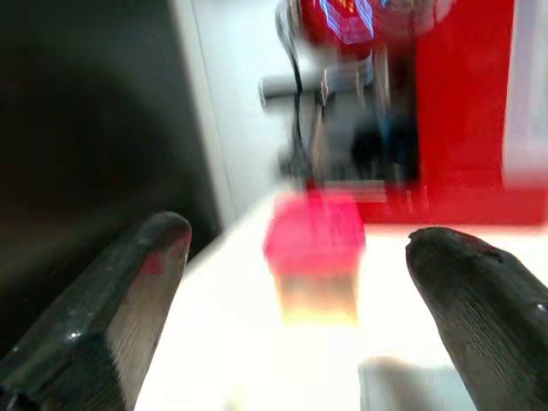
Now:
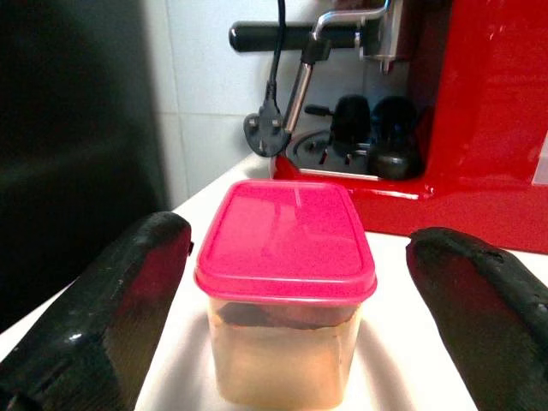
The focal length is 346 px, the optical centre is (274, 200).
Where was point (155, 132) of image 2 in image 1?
[208, 176]
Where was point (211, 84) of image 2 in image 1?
[247, 131]
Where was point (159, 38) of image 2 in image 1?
[203, 104]
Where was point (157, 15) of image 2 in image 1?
[200, 87]
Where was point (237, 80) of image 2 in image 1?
[267, 125]
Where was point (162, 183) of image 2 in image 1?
[218, 216]
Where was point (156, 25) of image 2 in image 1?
[200, 94]
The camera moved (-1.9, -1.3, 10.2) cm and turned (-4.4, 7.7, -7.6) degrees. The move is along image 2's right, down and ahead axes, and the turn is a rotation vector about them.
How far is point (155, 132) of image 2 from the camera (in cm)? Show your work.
In image 1: (208, 176)
Lens distortion: small
Corrected for the turn = (208, 176) rotated by (4.4, -7.7, 7.6) degrees = (163, 136)
Parallax in x = 163 - 155 = 8 px, too small to triangulate
Depth ≈ 51.0 cm
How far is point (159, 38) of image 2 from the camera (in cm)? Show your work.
In image 1: (203, 104)
Lens distortion: small
Corrected for the turn = (203, 104) rotated by (4.4, -7.7, 7.6) degrees = (167, 58)
Parallax in y = 58 - 38 = 20 px
Pixels from centre = 58 - 200 = -142 px
Depth = (focal length × move down - pixels from centre × move ahead) / parallax = (346 × (-1.3) - (-142) × 10.2) / 20 = (-449.8 - (-1448.4)) / 20 = 998.6 / 20 = 49.9 cm
